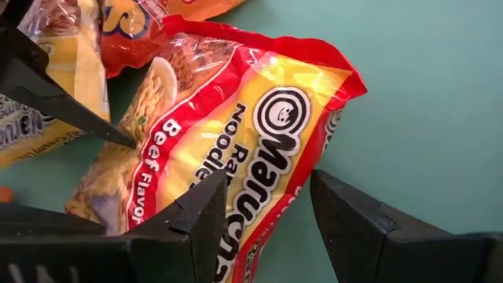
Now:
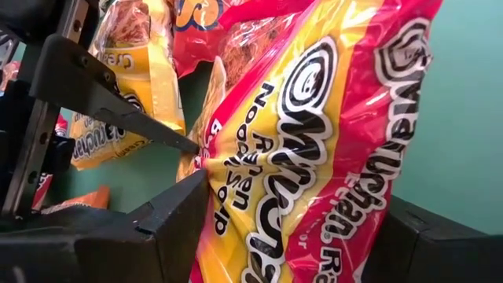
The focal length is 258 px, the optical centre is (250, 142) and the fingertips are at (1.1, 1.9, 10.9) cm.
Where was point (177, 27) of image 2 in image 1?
[102, 31]
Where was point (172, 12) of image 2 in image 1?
[101, 10]
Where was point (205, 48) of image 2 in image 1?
[131, 55]
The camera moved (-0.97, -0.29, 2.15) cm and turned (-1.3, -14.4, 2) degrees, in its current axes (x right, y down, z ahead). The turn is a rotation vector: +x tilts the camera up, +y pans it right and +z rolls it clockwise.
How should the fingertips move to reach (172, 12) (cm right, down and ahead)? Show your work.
In image 1: (101, 10)
Lens distortion: small
Without the rotation = (101, 10) rotated by (1.3, 14.4, -2) degrees = (173, 20)
Disparity in y = 20 - 12 = 8 px, too small to triangulate
Depth: about 15.8 cm
Right of the camera = (x - centre x) * depth / focal length = (172 - 250) * 15.8 / 258 = -4.8 cm
Down from the camera = (y - centre y) * depth / focal length = (12 - 142) * 15.8 / 258 = -8.0 cm
From the fingertips = (right, down, depth) - fingertips = (-4.8, -8.0, 15.8) - (1.1, 1.9, 10.9) = (-5.9, -9.9, 4.9) cm
Would the fingertips close on that exact spot? no
